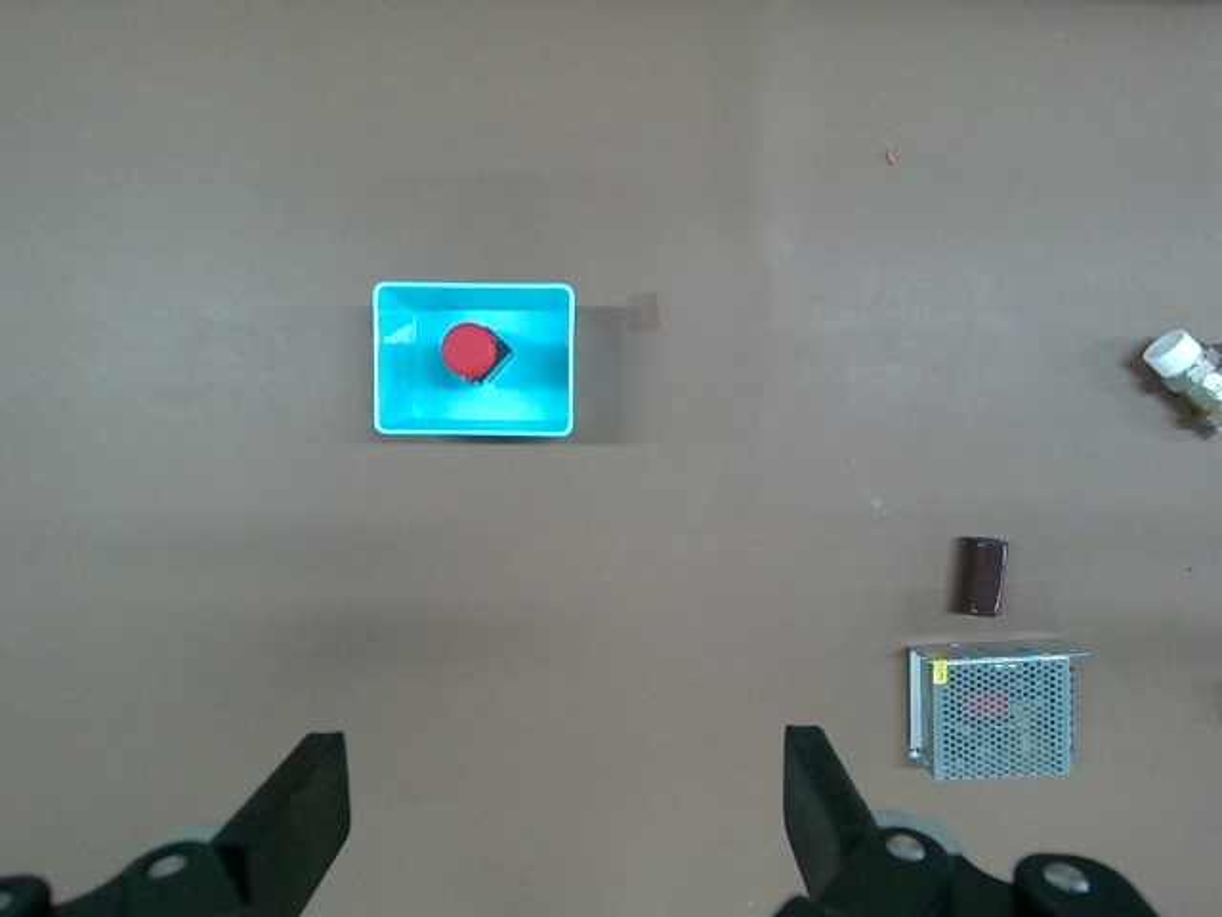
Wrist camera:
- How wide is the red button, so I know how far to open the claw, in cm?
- 4.0 cm
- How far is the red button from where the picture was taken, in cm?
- 51.7 cm
